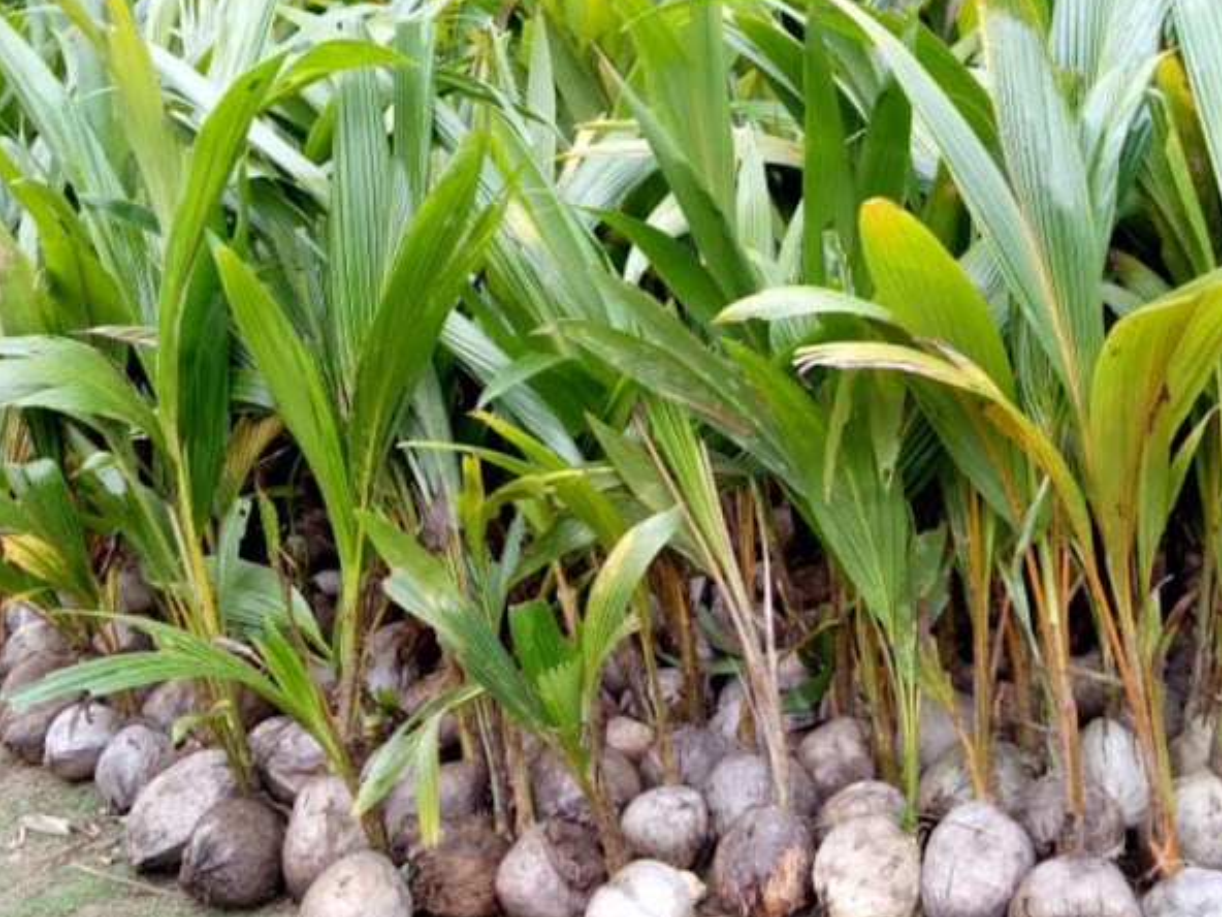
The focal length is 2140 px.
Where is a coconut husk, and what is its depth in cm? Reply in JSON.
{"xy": [973, 876], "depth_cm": 325.5}
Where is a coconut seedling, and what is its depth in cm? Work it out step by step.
Location: (535, 647)
Opposite edges: (370, 515), (626, 862)
Apparent size = √((626 - 370)² + (862 - 515)²) = 431 px
Actual size ≈ 66.3 cm
Distance = focal length · actual size / apparent size = 2140 · 66.3 / 431 = 329.2 cm
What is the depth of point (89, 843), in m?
3.76
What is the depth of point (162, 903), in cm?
357.9
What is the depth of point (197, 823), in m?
3.60
